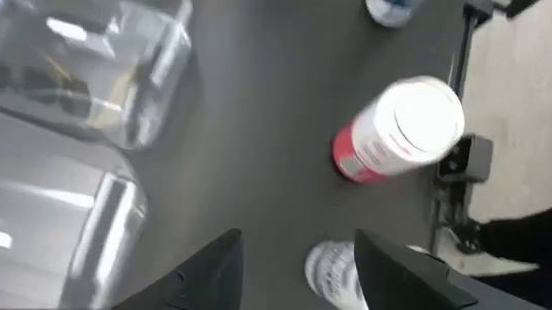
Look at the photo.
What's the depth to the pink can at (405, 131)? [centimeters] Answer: The pink can at (405, 131) sits about 24.1 centimeters away.
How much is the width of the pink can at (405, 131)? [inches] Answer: Somewhere near 2.6 inches.
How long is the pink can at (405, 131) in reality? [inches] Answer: Approximately 4.7 inches.
